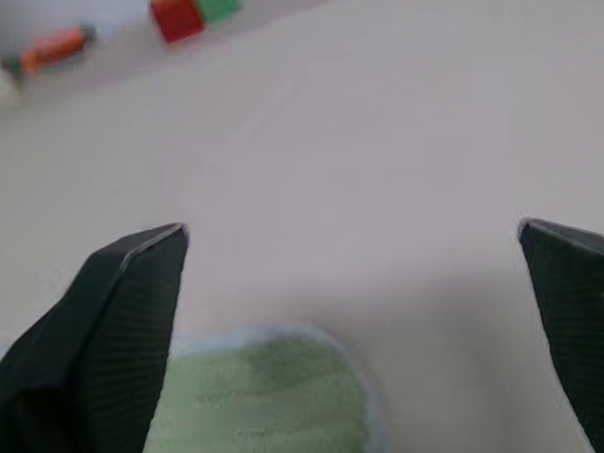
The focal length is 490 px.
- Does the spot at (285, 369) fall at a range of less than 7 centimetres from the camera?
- Nope
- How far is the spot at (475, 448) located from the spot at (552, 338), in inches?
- Around 1.8 inches.
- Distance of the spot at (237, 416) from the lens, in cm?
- The depth is 15.3 centimetres.
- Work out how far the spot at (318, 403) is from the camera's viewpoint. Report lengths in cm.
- It's roughly 14.4 centimetres from the lens.
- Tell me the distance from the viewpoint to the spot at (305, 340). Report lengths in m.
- Close to 0.159 metres.
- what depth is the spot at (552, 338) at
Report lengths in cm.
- I'd say 9.0 centimetres.
